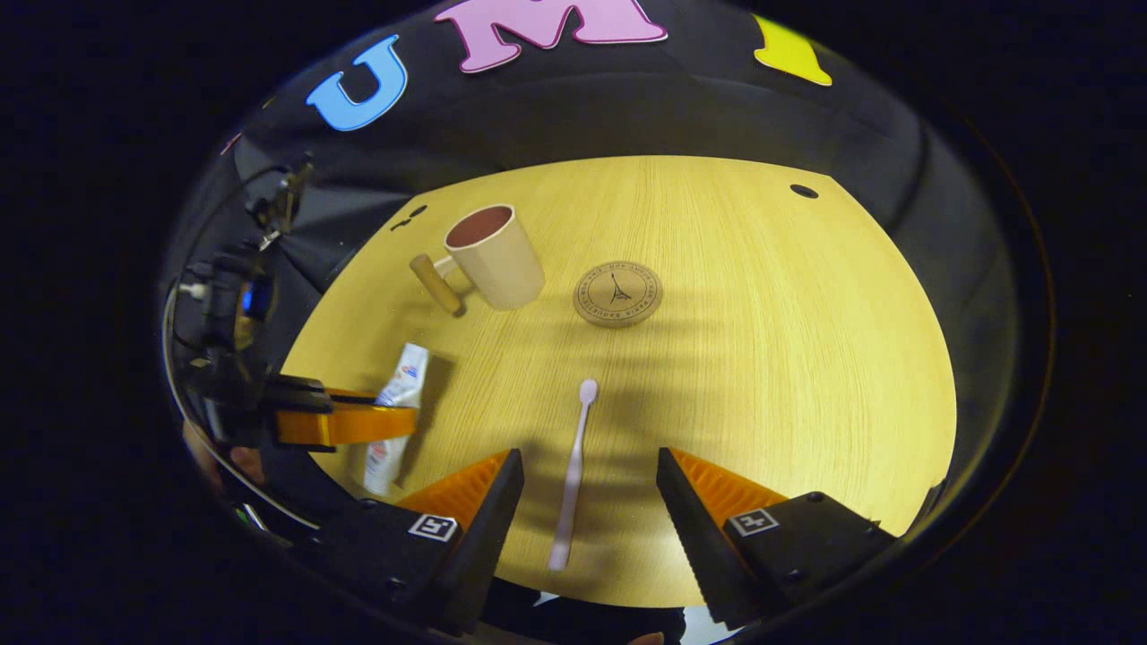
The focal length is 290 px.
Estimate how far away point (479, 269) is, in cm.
25.5
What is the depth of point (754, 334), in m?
0.222
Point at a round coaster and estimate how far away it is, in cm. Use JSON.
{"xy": [619, 292], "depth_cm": 28.5}
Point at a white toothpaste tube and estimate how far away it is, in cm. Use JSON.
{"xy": [400, 395], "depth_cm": 19.9}
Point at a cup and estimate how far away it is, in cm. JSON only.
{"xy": [487, 243], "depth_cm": 23.4}
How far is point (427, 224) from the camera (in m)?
0.515
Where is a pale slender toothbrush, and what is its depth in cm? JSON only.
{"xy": [571, 494], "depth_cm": 18.1}
